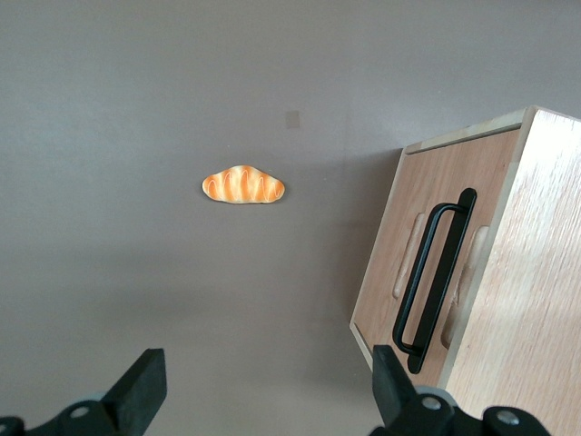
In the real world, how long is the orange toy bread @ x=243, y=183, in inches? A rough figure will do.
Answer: Probably 5 in.
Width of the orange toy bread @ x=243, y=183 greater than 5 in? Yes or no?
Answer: no
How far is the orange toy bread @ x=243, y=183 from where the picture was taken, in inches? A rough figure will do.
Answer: It's 23 in away.
